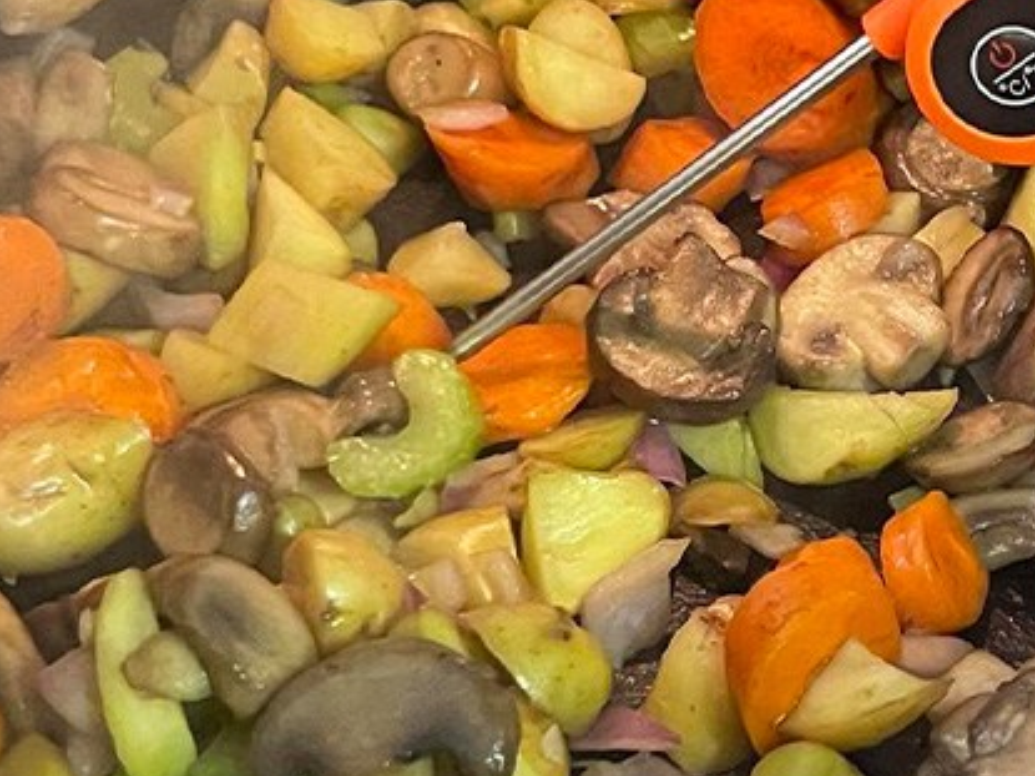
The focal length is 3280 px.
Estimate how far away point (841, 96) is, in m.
0.494
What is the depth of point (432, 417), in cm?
46.3
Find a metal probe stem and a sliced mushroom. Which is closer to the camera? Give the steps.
Metal probe stem: at (662, 198), depth ≈ 46.7 cm
Sliced mushroom: at (385, 722), depth ≈ 41.1 cm
Compare the depths: 41.1 < 46.7
Closer: sliced mushroom
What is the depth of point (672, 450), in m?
0.480
